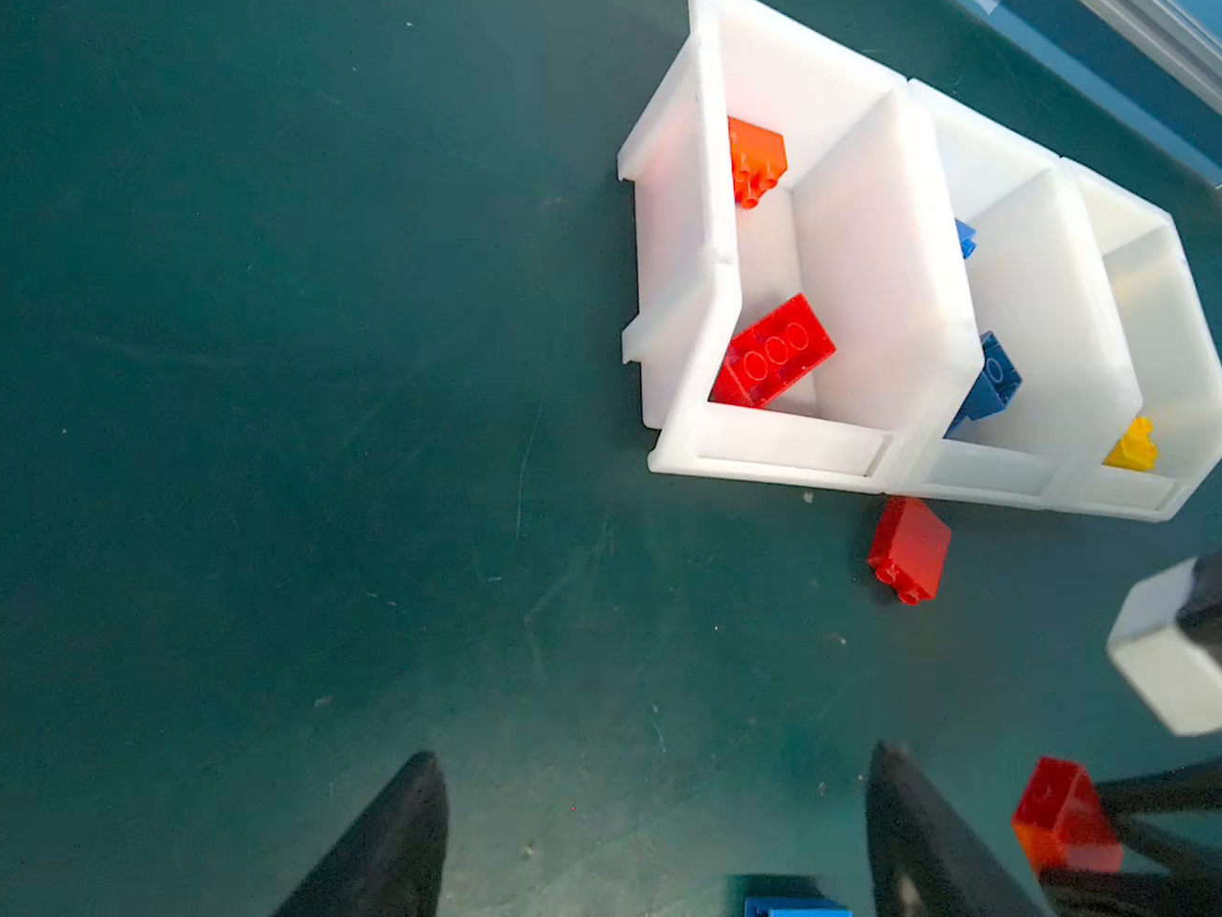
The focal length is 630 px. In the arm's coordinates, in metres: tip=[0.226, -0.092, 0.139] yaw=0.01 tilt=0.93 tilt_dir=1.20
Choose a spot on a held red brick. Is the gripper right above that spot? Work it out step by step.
Held red brick: at (1067, 816)
Spot straight below the gripper: (466, 709)
Error right in the picture ≈ 0.194 m
Error up in the picture ≈ -0.034 m
Picture right, in the arm's axes = (cos(yaw), sin(yaw)) = (cos(0.01), sin(0.01)) = (1.000, 0.010)
Picture up, in the arm's axes = (-sin(yaw), cos(yaw)) = (-0.010, 1.000)
Move = error right · picture right + error up · picture up = 0.194 · (1.000, 0.010) + (-0.034) · (-0.010, 1.000) = (0.194, -0.032) m
Goal = tip + move = (0.226, -0.092) + (0.194, -0.032) = (0.420, -0.124) m
Length of the move = √(0.194² + (-0.032)²) = 0.197 m
Lined up (within 0.02 m)? 0.197 ≥ 0.02, so no
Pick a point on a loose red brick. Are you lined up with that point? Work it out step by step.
Loose red brick: at (909, 550)
Spot straight below the gripper: (466, 709)
Error right in the picture ≈ 0.195 m
Error up in the picture ≈ 0.057 m
Picture right, in the arm's axes = (cos(yaw), sin(yaw)) = (cos(0.01), sin(0.01)) = (1.000, 0.010)
Picture up, in the arm's axes = (-sin(yaw), cos(yaw)) = (-0.010, 1.000)
Move = error right · picture right + error up · picture up = 0.195 · (1.000, 0.010) + 0.057 · (-0.010, 1.000) = (0.194, 0.059) m
Goal = tip + move = (0.226, -0.092) + (0.194, 0.059) = (0.420, -0.033) m
Length of the move = √(0.194² + 0.059²) = 0.203 m
Lined up (within 0.02 m)? 0.203 ≥ 0.02, so no
